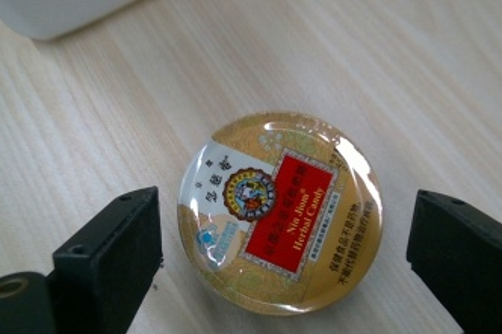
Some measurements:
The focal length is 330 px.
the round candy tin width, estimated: 6.8 centimetres
